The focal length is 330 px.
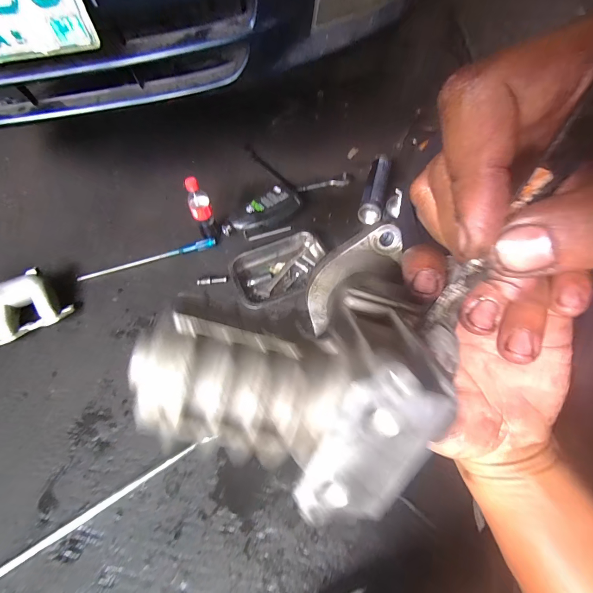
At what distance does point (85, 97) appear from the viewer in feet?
1.940

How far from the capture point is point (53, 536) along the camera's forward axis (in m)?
0.603

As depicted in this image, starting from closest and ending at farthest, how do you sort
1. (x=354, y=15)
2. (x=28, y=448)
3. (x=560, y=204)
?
1. (x=560, y=204)
2. (x=354, y=15)
3. (x=28, y=448)

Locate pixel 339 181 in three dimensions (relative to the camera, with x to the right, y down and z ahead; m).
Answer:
(0.134, -0.359, 1.032)

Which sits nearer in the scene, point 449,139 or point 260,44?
point 449,139

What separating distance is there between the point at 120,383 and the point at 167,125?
1024 millimetres

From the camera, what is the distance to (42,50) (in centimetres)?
46.8

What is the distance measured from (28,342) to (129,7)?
2.501ft

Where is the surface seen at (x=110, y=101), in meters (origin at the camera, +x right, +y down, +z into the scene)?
(-0.329, -0.345, 0.583)

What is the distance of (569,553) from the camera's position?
0.189 m

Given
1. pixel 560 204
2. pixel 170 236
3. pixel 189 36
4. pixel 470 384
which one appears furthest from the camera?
pixel 170 236

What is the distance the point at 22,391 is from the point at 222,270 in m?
0.538

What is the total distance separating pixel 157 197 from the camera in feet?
3.650

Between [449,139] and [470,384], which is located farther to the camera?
[470,384]

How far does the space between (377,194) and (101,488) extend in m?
0.952

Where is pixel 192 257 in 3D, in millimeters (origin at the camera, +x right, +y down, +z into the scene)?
(-293, -110, 926)

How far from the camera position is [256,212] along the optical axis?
933mm

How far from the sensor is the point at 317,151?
4.527 feet

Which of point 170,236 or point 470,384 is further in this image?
point 170,236

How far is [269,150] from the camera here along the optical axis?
134.2cm

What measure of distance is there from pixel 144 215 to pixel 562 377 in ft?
3.606

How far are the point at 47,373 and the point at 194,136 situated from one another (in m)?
1.001

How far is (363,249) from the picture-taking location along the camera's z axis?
0.633 ft
